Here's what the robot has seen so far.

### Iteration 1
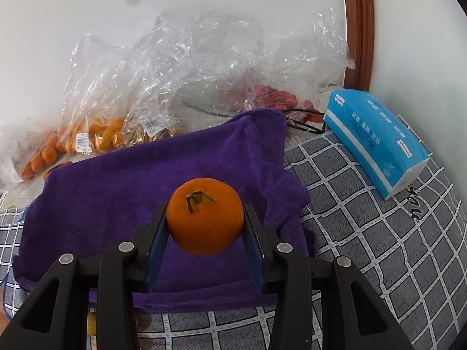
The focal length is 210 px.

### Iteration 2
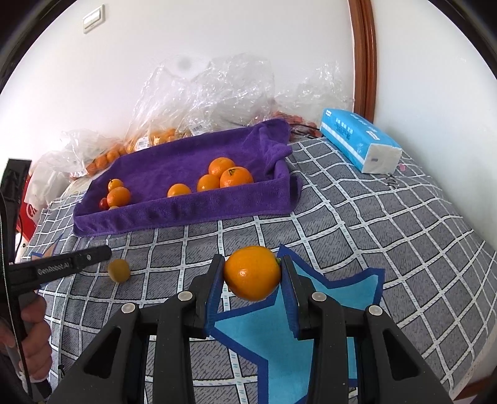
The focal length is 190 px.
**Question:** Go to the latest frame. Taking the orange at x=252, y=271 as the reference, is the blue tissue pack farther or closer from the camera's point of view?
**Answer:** Farther.

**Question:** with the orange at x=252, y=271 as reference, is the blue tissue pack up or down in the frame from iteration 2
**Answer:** Up.

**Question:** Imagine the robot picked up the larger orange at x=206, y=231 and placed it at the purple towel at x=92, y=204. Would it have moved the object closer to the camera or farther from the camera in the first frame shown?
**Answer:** Farther.

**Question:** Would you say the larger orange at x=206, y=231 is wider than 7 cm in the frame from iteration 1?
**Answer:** No.

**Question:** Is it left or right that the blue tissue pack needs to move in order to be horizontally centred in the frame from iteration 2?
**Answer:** Left.

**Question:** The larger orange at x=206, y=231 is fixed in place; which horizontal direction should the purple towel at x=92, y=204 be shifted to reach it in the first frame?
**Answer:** Right.

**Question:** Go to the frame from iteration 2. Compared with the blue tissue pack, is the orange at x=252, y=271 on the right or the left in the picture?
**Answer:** Left.

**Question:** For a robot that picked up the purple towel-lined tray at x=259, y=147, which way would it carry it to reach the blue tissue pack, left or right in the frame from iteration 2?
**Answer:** Right.

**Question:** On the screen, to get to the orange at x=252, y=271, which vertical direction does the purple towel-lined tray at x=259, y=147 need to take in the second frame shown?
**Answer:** Down.

